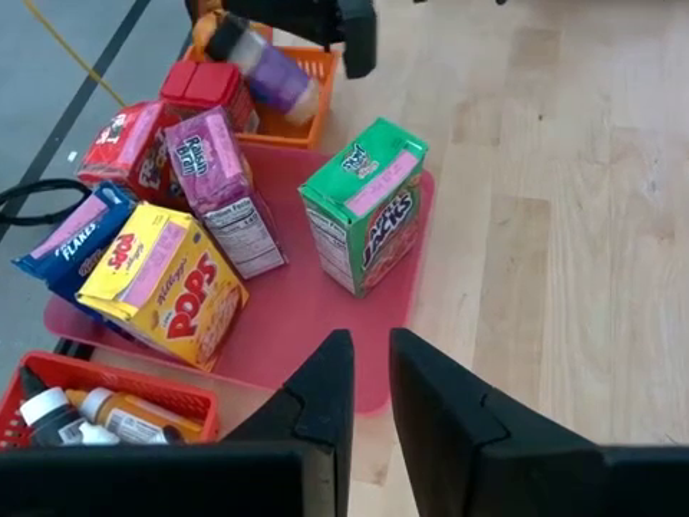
Relative to the camera, the green box located at (362, 201) sits at a depth of 27.3 cm.
Between the purple box located at (218, 187) and the purple bottle located at (274, 79), the one lying at greater depth is the purple bottle.
Relative to the camera, the yellow box located at (164, 280) sits at a depth of 26.9 cm.
Along the camera's viewing axis, the red tray located at (5, 417) is 30.2 cm out.
The blue packet located at (71, 247) appears at a camera distance of 26.7 cm.
The spot at pixel (451, 250) is at a depth of 38.7 cm.
Looking through the camera, the red-white box located at (122, 144) is about 30.5 cm away.
